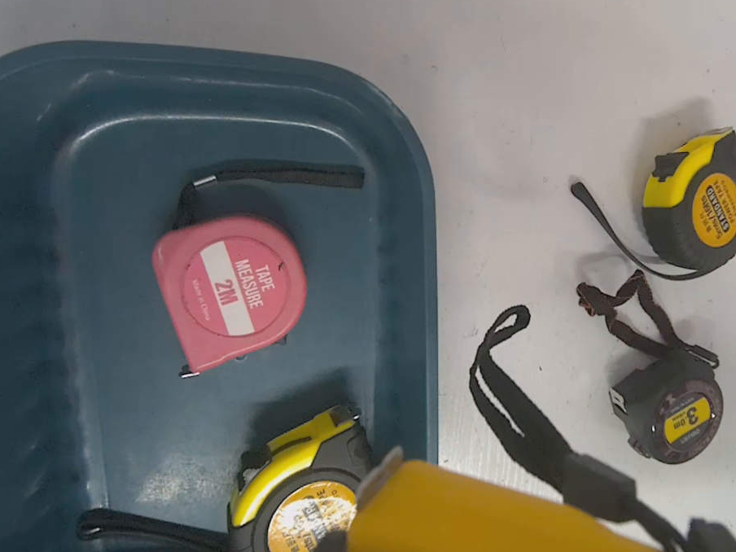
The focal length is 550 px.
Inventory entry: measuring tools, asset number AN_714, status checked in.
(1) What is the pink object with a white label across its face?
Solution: A tape measure
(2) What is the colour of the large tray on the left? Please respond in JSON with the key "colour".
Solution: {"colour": "dark teal blue"}
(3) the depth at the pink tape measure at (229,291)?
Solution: Depth: 27.7cm.
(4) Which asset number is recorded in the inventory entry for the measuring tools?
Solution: The recorded asset number is AN_714.
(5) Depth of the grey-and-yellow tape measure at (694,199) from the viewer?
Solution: Roughly 28.0cm.
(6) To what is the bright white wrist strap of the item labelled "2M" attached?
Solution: Its strap is black, not white.
